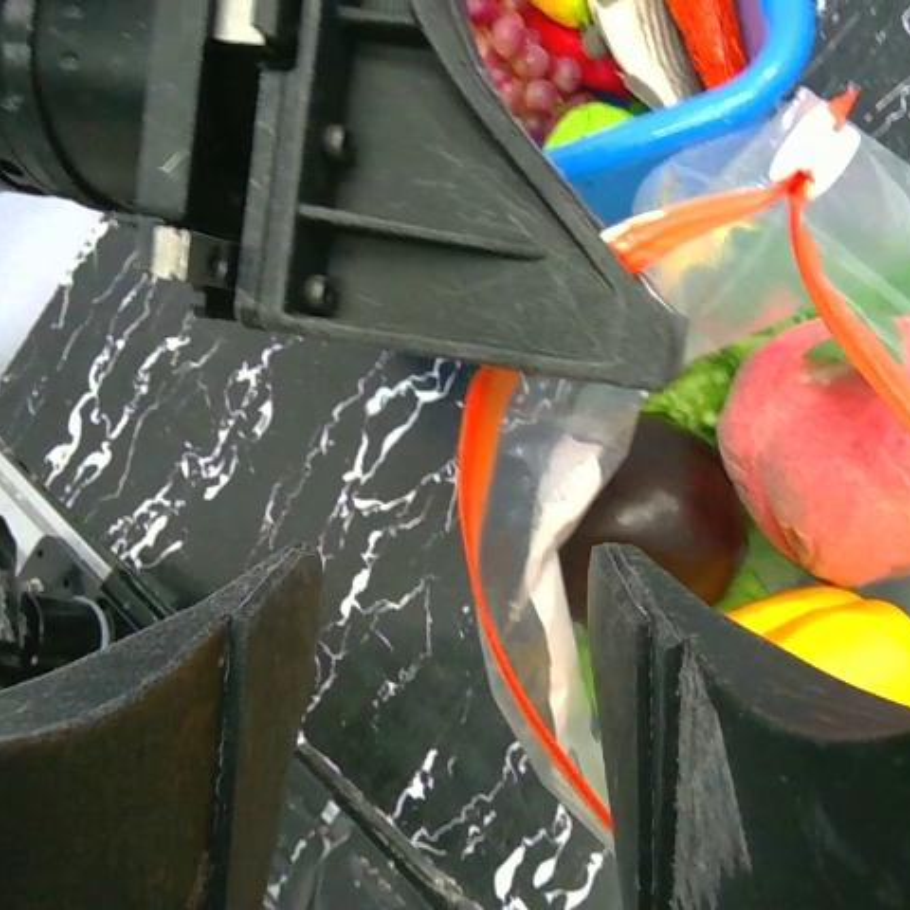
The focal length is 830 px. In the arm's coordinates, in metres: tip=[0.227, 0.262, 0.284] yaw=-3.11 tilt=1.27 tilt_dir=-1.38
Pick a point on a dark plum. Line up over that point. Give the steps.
Dark plum: pixel (670, 512)
Going straight down, the gripper lands at: (727, 683)
Offset right in the picture ≈ 0.023 m (as if seen from straight overhead; perspective puts the point's pixel left of the landing spot)
Offset up in the picture ≈ 0.026 m
Picture right, in the arm's axes = (cos(yaw), sin(yaw)) = (cos(-3.11), sin(-3.11)) = (-1.000, -0.032)
Picture up, in the arm's axes = (-sin(yaw), cos(yaw)) = (0.032, -1.000)
Move = offset right * picture right + offset up * picture up = 0.023 * (-1.000, -0.032) + 0.026 * (0.032, -1.000) = (-0.022, -0.027) m
Goal = tip + move = (0.227, 0.262) + (-0.022, -0.027) = (0.205, 0.235) m
Length of the move = sqrt((-0.022)^2 + (-0.027)^2) = 0.035 m
Lined up before moving (within 0.02 m)? 0.035 >= 0.02, so no
